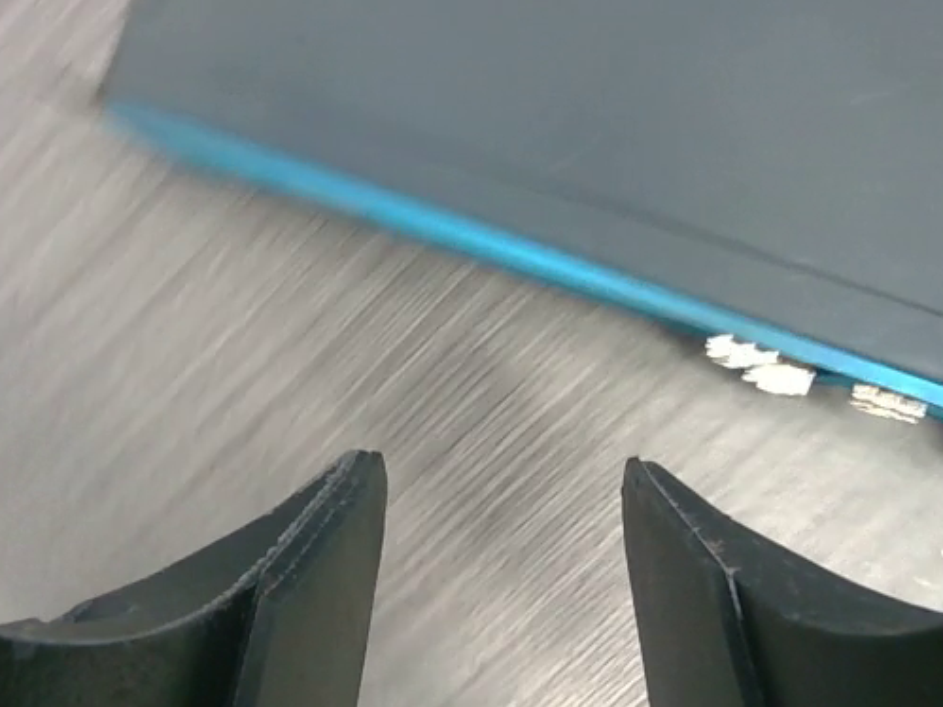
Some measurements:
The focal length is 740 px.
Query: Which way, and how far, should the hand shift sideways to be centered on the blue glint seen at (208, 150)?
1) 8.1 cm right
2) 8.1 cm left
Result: 2
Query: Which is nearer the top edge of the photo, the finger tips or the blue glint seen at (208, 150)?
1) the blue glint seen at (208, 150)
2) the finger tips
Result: 1
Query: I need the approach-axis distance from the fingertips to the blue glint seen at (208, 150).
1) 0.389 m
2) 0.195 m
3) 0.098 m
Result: 3
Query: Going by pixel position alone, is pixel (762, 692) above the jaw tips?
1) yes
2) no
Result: 2
